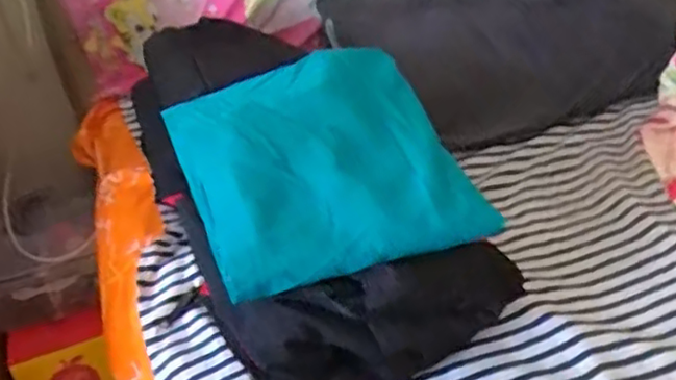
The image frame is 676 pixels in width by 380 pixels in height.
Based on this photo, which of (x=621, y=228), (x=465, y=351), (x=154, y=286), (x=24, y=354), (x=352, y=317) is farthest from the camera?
(x=24, y=354)

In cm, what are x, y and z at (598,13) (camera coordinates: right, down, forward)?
(41.4, -28.2, 111.4)

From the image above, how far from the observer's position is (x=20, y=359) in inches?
37.42

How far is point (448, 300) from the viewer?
63.7 cm

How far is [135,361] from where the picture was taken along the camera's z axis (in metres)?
0.869

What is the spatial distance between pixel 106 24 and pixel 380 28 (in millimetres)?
476

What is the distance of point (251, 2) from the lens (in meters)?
1.148

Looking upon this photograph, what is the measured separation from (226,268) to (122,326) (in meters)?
0.319

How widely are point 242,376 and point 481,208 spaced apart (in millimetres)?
279

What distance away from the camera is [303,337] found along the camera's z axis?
0.628 m

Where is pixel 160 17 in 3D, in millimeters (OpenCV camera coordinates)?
(-285, -278, 1119)

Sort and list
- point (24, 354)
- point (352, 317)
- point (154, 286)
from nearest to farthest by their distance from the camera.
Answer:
1. point (352, 317)
2. point (154, 286)
3. point (24, 354)

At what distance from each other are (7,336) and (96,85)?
45.5cm

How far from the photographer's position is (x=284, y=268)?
604mm

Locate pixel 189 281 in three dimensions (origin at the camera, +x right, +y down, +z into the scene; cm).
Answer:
(-16.5, 10.2, 77.6)

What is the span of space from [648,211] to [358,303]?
0.446 metres

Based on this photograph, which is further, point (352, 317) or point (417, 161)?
point (417, 161)

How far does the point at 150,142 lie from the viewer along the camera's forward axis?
1.057m

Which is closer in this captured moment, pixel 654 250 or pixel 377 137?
pixel 377 137

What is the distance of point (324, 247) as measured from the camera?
0.632 meters

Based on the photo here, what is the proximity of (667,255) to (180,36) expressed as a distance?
2.151ft

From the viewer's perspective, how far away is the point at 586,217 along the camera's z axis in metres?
0.880
